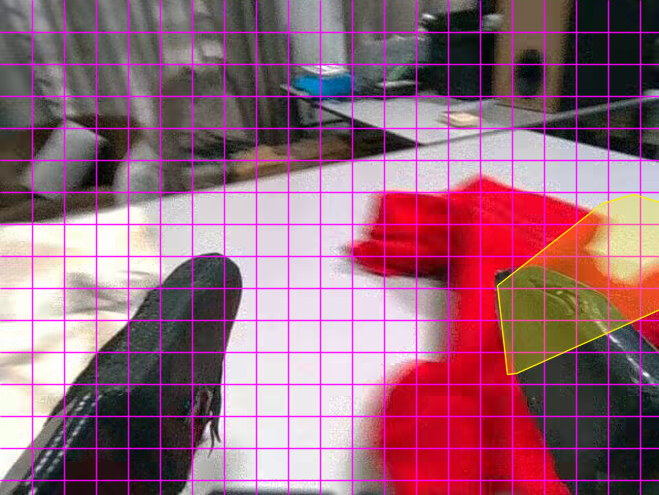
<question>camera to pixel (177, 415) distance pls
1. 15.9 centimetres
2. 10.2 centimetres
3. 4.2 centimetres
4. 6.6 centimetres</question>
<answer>4</answer>
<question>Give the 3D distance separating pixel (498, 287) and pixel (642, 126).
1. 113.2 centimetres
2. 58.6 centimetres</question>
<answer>1</answer>
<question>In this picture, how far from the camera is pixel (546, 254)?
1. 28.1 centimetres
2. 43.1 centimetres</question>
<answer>1</answer>
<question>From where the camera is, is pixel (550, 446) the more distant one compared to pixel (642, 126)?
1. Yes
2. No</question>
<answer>2</answer>
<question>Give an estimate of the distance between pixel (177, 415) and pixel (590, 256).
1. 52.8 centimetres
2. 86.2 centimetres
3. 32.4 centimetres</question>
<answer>3</answer>
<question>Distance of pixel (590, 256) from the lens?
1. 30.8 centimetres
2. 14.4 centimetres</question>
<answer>1</answer>
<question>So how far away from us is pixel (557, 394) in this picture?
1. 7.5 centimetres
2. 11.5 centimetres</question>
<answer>1</answer>
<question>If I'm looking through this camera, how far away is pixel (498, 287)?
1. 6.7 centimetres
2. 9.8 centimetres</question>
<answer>2</answer>
